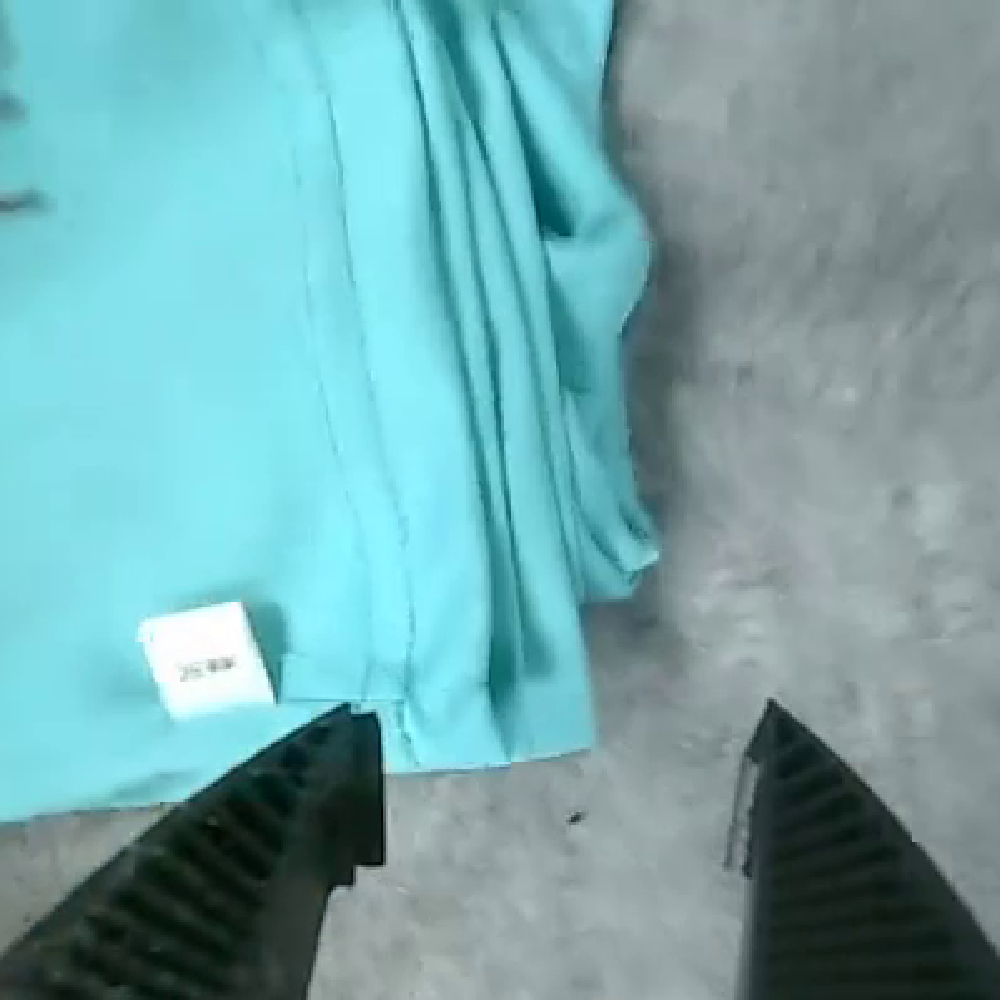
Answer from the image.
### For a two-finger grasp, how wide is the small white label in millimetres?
18 millimeters

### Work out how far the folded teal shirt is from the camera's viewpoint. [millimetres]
169 millimeters

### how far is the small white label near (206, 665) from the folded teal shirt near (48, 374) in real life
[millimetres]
49 millimeters

